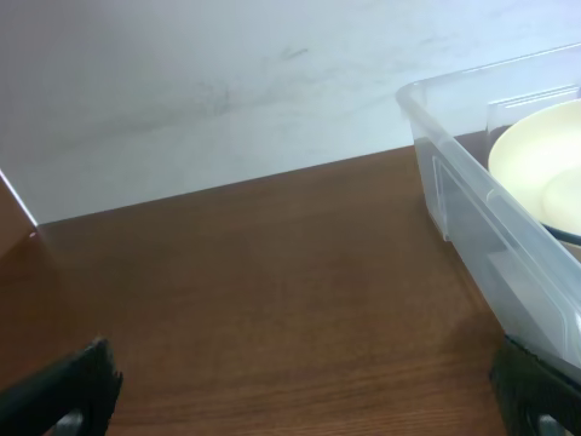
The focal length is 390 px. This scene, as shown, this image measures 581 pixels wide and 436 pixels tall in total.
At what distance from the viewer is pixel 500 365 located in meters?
0.091

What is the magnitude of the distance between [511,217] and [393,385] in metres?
0.152

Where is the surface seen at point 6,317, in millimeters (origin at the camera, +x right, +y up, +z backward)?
(-338, -119, -480)

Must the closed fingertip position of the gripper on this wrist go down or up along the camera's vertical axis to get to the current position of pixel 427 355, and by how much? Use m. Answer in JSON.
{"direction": "down", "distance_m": 0.067}

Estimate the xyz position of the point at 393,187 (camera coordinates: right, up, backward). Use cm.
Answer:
(13.5, 4.0, -50.6)

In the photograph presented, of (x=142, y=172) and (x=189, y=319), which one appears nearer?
(x=189, y=319)

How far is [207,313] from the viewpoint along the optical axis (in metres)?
0.392

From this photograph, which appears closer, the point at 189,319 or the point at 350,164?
the point at 189,319

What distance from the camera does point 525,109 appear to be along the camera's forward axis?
0.393 metres

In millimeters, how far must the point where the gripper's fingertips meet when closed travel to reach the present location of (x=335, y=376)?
215

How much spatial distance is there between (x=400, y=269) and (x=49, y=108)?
1.841 feet

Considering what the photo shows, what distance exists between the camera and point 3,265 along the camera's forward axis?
61.2 centimetres

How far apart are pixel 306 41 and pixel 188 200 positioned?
0.989 ft

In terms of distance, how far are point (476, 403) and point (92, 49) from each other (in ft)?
2.015

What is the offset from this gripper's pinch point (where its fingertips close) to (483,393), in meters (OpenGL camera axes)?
(0.122, -0.080, -0.153)

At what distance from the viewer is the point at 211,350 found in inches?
13.65

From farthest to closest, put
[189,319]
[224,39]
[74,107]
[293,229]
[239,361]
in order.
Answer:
1. [74,107]
2. [224,39]
3. [293,229]
4. [189,319]
5. [239,361]

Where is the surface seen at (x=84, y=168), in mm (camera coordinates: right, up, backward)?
(-332, 79, -648)

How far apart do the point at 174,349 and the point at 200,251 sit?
159 mm

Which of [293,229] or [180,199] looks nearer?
[293,229]

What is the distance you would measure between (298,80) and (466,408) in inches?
18.24

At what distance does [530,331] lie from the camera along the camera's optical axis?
25.2 centimetres

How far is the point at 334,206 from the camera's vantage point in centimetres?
50.5

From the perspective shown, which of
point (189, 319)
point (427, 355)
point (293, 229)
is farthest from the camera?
point (293, 229)

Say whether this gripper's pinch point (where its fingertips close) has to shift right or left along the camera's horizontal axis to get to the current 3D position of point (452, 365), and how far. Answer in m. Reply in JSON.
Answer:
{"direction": "right", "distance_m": 0.111}

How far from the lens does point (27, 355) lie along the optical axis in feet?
1.339

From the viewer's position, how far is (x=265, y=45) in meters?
0.542
